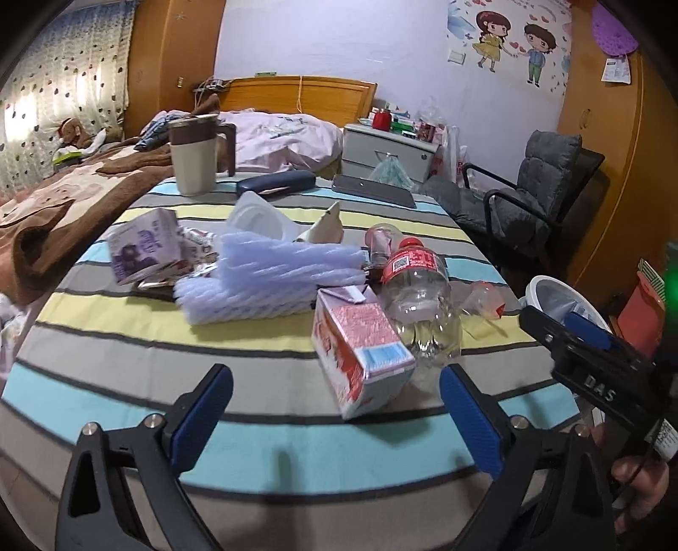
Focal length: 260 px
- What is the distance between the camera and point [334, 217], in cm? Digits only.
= 26.3
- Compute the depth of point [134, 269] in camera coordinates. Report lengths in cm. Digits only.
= 17.6
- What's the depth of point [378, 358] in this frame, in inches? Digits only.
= 5.1
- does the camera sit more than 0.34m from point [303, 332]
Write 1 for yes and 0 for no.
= 0
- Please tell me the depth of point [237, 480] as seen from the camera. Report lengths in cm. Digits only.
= 11.1
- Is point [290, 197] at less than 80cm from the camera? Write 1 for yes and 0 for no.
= 1
